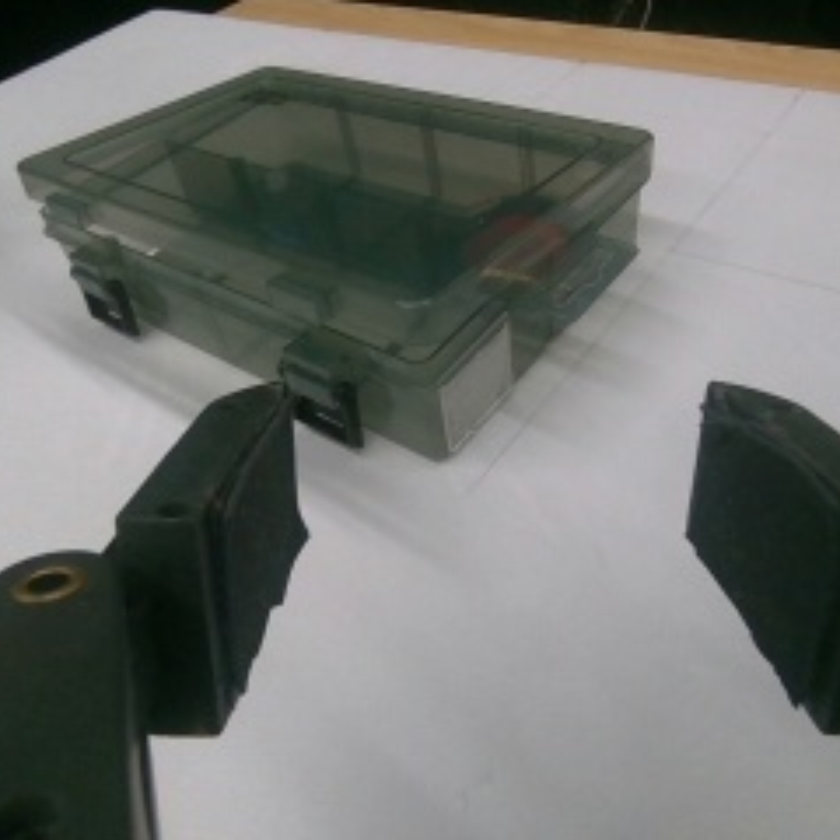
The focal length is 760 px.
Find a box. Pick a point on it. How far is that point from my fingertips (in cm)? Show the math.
Where the fingertips would meet: pixel (496, 464), depth ≈ 11.2 cm
Box: pixel (362, 232), depth ≈ 27.8 cm
Ahead = object depth - fingertip depth = 27.8 - 11.2 = 16.6 cm
Right of the fingertips ≈ -3.6 cm
Down from the fingertips ≈ -7.5 cm
Distance = √(ahead² + right² + down²) = √(16.6² + (-3.6)² + (-7.5)²) = 18.6 cm
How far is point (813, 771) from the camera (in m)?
0.16
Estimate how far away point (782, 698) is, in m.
0.17
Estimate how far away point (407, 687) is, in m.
0.18
